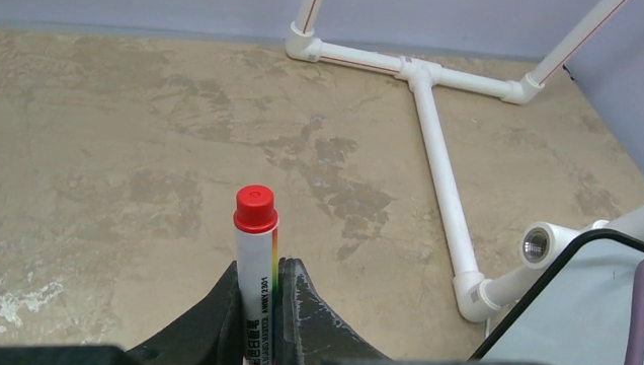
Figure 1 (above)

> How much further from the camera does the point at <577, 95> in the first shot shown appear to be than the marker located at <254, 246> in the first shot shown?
0.716 m behind.
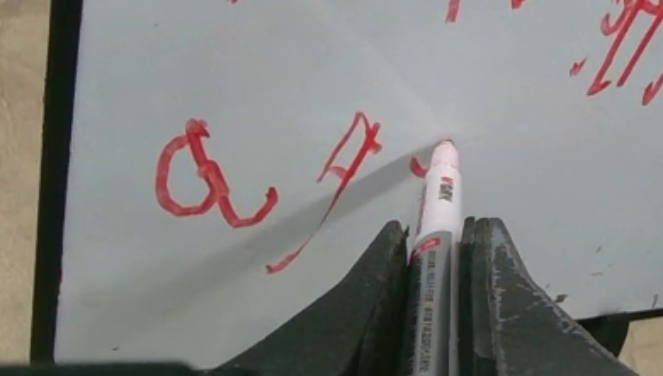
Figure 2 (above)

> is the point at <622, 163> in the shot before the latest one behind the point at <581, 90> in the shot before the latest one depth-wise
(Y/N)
N
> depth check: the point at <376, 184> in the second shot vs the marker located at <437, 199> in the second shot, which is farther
The point at <376, 184> in the second shot sits farther back.
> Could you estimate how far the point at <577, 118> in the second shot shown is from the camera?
0.226 m from the camera.
